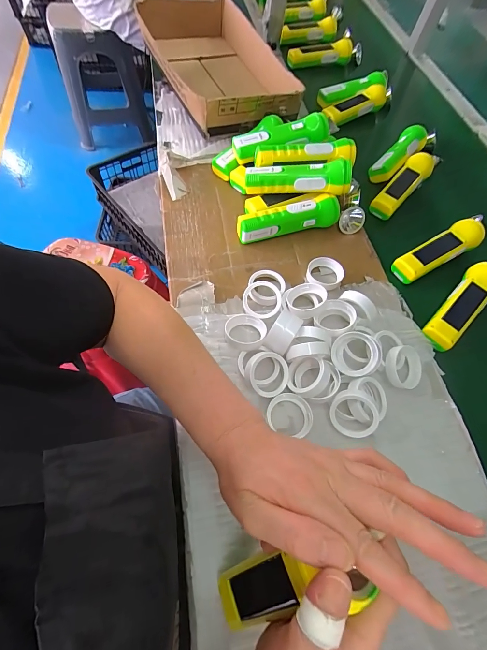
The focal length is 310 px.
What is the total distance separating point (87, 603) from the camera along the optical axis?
6.14 inches

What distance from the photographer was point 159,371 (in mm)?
269

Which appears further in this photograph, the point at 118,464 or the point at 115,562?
the point at 118,464

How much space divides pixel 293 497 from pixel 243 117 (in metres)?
0.600

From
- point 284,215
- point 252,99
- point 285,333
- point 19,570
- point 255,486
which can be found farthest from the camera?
point 252,99

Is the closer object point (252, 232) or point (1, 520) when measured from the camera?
point (1, 520)

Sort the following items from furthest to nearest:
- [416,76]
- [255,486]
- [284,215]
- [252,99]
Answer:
[416,76]
[252,99]
[284,215]
[255,486]

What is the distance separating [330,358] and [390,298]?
15.3 cm

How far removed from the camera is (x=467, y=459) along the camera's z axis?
346 millimetres

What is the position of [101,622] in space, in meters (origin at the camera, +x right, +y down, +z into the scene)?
(-0.072, 0.151, 0.158)

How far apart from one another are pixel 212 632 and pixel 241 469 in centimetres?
19.3

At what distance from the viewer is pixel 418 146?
54.5 cm

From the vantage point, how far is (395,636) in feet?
0.918

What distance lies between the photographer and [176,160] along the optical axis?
530 mm

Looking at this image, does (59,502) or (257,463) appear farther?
(257,463)

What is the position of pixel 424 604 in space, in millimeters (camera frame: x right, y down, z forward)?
(90, 139, 155)

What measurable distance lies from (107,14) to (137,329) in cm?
131.6

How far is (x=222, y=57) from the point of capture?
0.684 m

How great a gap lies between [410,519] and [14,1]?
6.886 feet

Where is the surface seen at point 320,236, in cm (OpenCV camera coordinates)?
(12.5, -14.3, 50.1)

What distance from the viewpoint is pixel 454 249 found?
1.496ft

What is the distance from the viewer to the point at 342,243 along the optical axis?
498mm

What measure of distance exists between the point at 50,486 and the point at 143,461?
0.225ft
